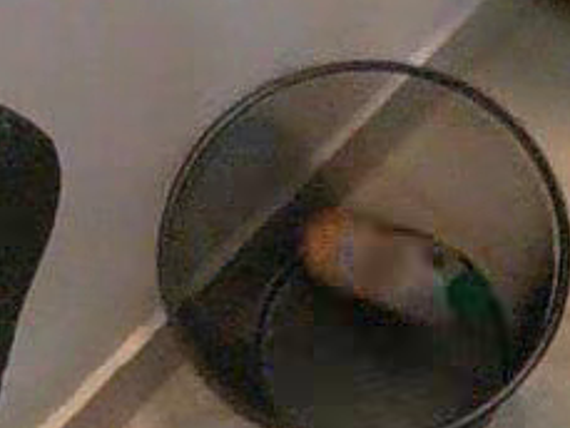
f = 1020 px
From where the picture was taken, the bottle is about 80 cm away.
Measured along its longest side, the bottle is about 16 cm.
To fit around the bottle, the fingers should spread 7 cm.
